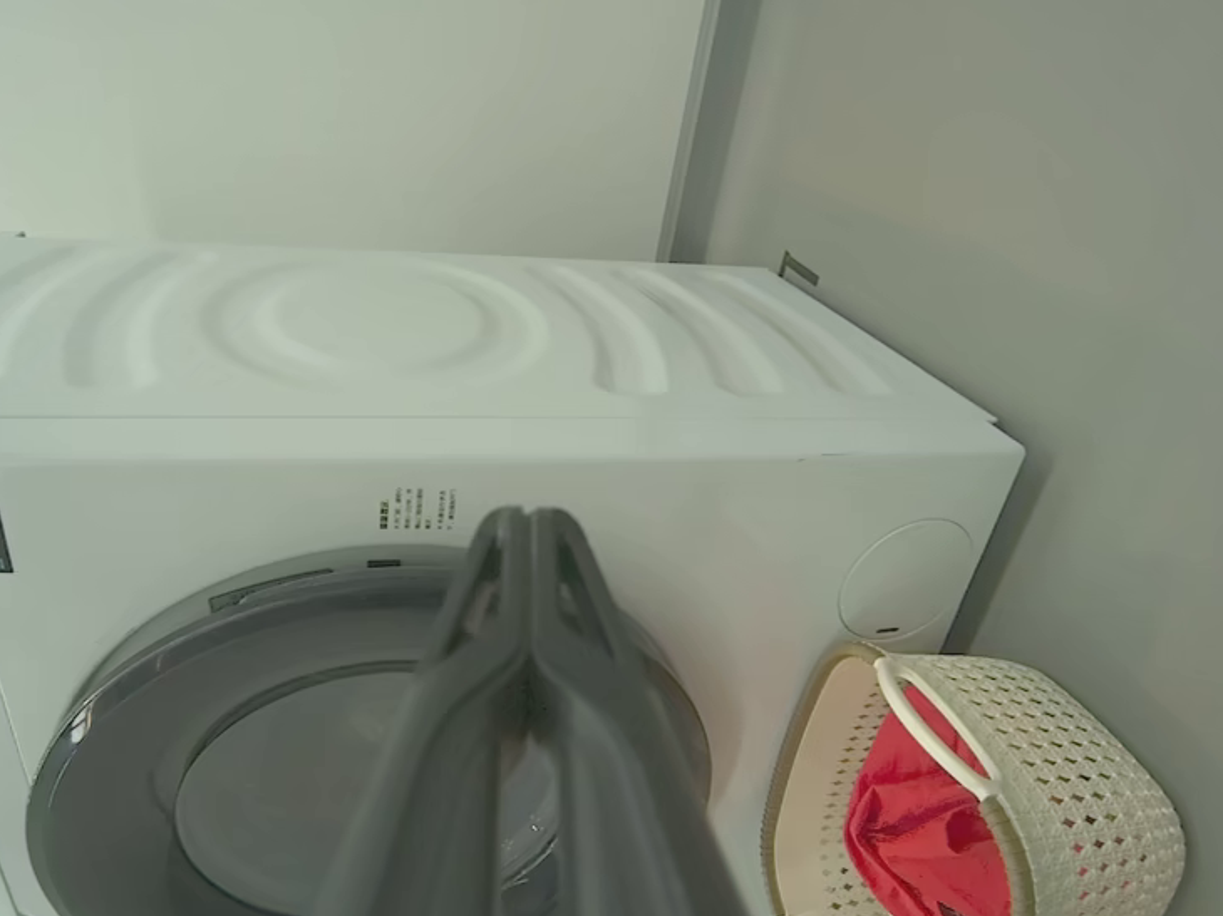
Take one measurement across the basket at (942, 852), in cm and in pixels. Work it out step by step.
Actual size: about 28.6 cm
Edges: (764, 852), (1183, 852)
Apparent size = 1183 - 764 = 419 px
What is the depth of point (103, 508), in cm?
48.6
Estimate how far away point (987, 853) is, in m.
0.498
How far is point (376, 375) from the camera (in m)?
0.589
